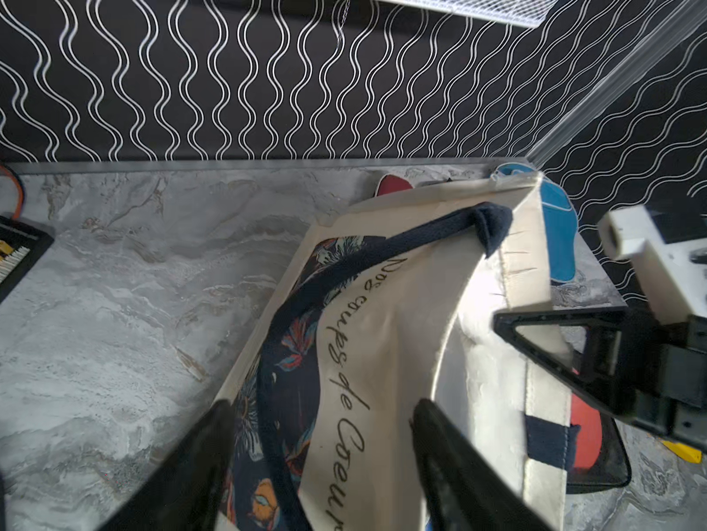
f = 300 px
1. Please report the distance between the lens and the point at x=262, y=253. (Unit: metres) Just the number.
0.444
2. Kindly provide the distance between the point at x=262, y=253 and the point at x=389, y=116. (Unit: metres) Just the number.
0.351
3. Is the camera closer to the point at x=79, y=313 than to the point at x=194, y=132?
Yes
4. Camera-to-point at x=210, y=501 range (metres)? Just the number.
0.081
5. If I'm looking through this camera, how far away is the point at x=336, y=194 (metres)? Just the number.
0.538
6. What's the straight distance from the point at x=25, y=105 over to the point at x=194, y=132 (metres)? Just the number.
0.207
